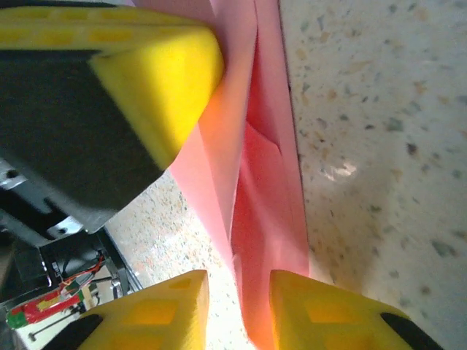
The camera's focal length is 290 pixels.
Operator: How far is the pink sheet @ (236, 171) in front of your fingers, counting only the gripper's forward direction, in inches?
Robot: 0.8 in
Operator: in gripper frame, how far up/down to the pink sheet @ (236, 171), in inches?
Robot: 1.2 in up
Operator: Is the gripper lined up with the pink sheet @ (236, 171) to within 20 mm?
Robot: no
